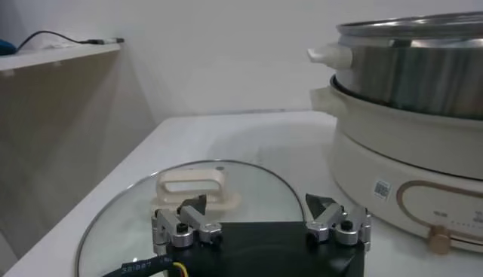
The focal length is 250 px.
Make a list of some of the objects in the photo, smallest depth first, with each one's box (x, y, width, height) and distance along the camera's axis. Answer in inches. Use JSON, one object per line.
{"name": "stainless steel steamer pot", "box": [309, 12, 174, 108], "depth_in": 7.9}
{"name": "white electric cooker", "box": [309, 13, 174, 241], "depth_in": 8.7}
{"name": "glass pot lid", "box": [75, 160, 230, 117], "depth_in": 12.5}

